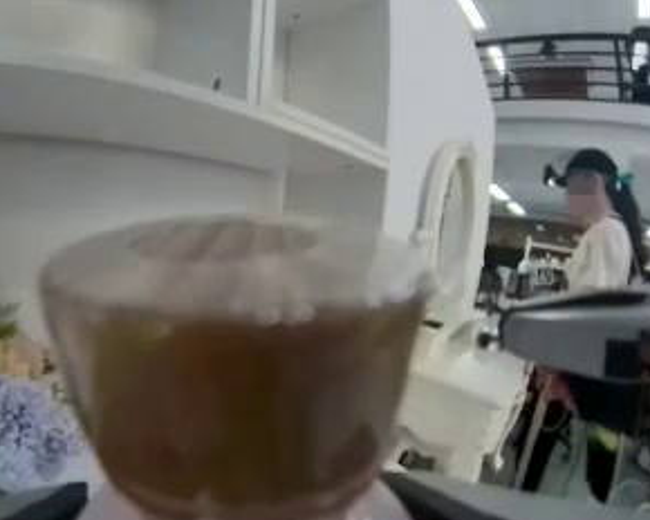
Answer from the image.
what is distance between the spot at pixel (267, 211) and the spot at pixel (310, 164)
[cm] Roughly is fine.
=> 17 cm
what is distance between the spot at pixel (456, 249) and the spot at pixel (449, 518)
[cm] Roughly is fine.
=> 176 cm
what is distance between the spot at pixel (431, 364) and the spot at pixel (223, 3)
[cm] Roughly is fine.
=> 113 cm
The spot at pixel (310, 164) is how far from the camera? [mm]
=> 592 mm
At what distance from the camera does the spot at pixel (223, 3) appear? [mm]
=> 358 mm
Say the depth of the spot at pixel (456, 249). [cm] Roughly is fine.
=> 172 cm
